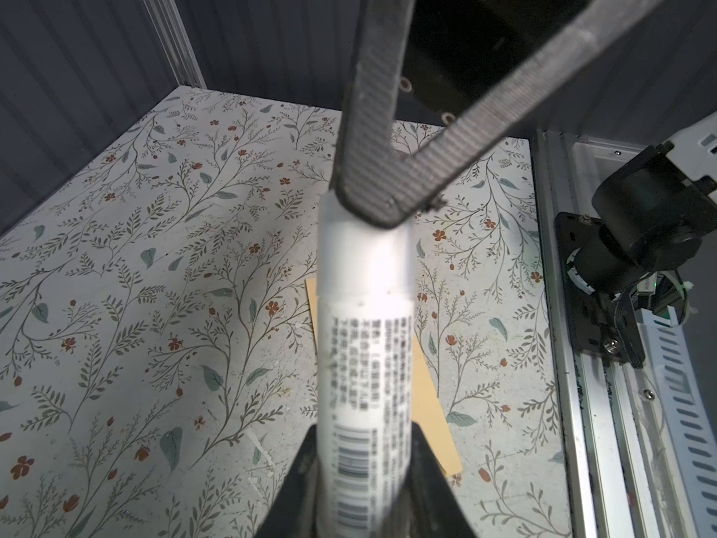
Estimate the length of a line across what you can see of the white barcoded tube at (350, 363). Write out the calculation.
True size: about 2.3 cm
Endpoints: (317, 363), (411, 365)
Apparent size = sqrt((411 - 317)^2 + (365 - 363)^2) = 94 px
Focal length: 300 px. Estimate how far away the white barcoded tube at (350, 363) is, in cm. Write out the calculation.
Depth = focal length * true size / apparent size = 300 * 2.3 / 94 = 7.3 cm
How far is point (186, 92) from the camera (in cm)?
61.5
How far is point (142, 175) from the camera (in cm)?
47.4
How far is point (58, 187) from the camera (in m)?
0.484
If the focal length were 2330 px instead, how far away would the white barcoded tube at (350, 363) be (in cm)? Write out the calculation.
Depth = focal length * true size / apparent size = 2330 * 2.3 / 94 = 57.0 cm
